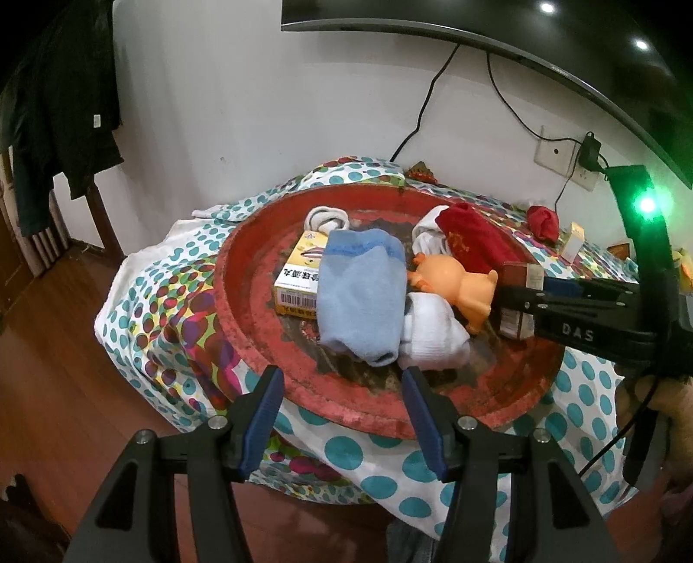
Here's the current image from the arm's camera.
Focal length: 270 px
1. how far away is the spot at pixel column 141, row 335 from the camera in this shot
About 325 millimeters.
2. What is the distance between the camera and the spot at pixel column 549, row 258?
The camera is 322 millimeters from the spot at pixel column 549, row 258.
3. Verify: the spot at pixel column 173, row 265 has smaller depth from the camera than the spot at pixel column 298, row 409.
nope
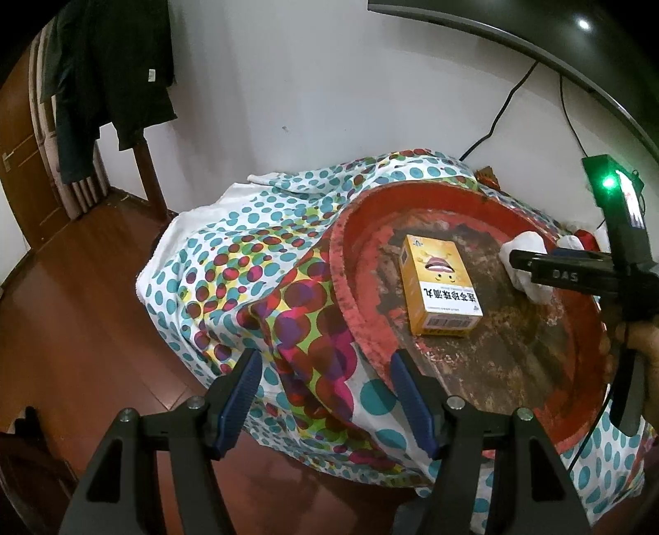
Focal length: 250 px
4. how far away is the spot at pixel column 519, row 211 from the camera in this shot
About 353 millimeters.
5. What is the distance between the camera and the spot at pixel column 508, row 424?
The camera is 60 millimeters from the spot at pixel column 508, row 424.
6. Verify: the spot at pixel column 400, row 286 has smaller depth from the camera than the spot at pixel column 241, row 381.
nope
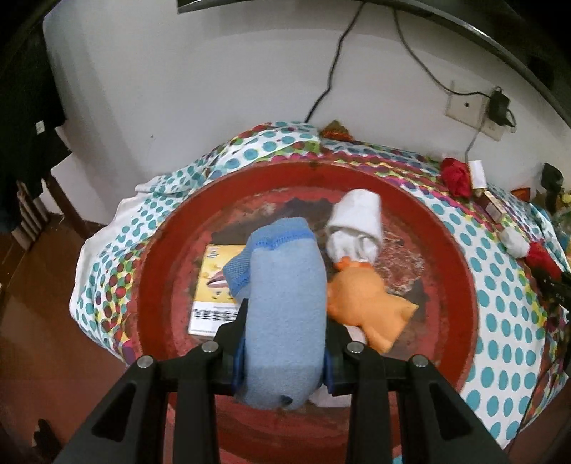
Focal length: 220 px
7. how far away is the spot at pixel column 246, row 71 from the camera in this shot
About 340 millimeters.
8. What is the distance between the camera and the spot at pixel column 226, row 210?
The camera is 268 millimeters from the spot at pixel column 226, row 210.
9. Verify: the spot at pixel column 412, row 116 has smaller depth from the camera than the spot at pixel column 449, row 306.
nope
